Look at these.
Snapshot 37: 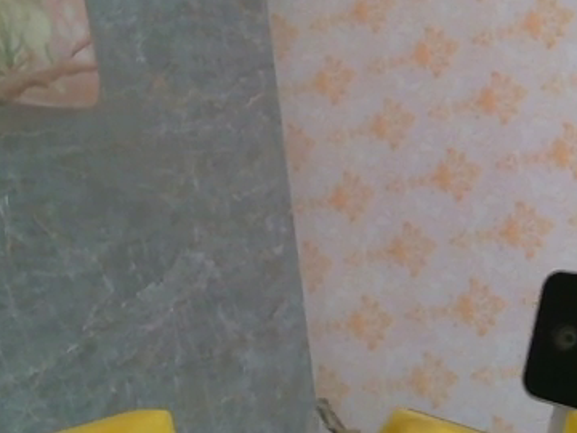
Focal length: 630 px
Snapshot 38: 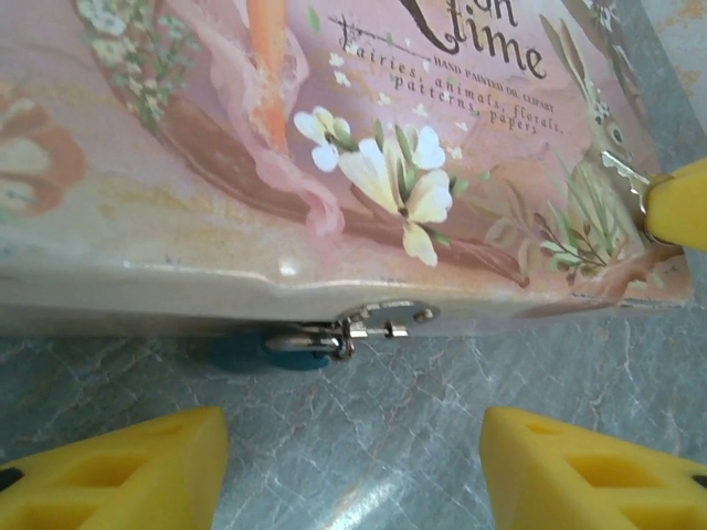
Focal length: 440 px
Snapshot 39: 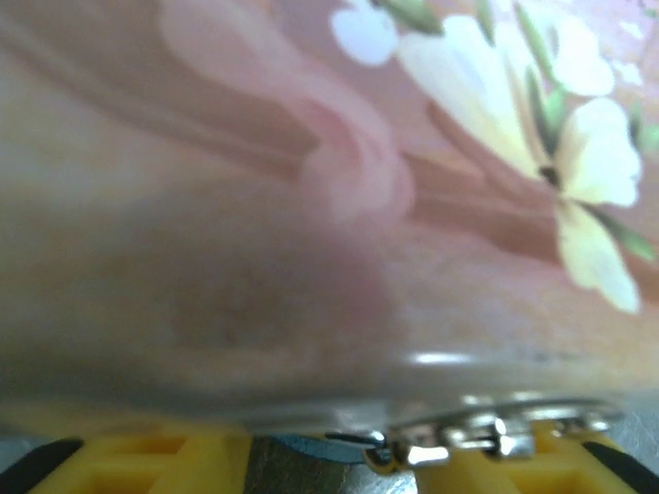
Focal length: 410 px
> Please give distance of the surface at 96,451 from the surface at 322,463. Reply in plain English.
Around 5.7cm.
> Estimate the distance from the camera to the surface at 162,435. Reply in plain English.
I'd estimate 7.2cm.
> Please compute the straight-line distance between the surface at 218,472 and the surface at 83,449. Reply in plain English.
Looks like 2.1cm.
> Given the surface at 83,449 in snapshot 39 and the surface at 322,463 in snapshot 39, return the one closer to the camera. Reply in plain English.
The surface at 83,449 in snapshot 39 is closest.
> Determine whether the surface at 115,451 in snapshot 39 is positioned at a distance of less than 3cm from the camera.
no
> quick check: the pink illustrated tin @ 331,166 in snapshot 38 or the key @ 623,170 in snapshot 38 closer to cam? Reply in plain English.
The pink illustrated tin is the nearer one.
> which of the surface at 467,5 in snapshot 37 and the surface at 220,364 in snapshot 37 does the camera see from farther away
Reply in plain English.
The surface at 467,5 in snapshot 37 sits farther back.
